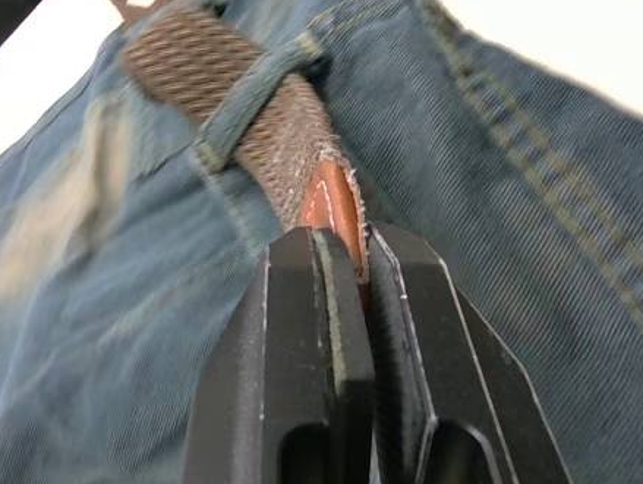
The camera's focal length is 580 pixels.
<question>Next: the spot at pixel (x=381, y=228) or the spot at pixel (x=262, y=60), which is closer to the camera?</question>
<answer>Depth-wise, of the spot at pixel (x=381, y=228) and the spot at pixel (x=262, y=60), the nearer is the spot at pixel (x=381, y=228).</answer>
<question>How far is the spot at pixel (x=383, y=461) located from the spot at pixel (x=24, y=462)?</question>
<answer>The estimated distance from the spot at pixel (x=24, y=462) to the spot at pixel (x=383, y=461) is 15.5 cm.</answer>
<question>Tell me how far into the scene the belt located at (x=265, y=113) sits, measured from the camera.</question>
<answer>The belt located at (x=265, y=113) sits 15.0 cm from the camera.</answer>
